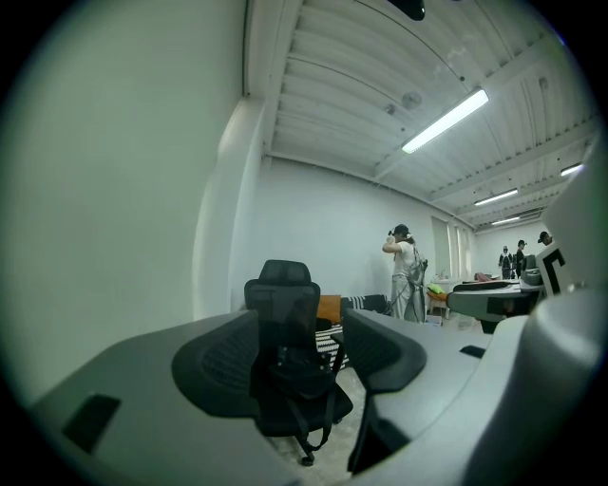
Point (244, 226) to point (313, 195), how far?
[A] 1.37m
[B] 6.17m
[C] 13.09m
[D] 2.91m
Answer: A
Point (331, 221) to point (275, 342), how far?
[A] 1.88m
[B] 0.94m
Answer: A
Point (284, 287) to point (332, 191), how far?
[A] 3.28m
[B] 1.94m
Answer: B
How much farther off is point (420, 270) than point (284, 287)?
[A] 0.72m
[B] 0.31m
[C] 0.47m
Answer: C
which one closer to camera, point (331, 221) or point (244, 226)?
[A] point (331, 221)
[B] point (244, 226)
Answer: B
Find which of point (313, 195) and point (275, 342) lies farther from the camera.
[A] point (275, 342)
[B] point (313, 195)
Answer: B
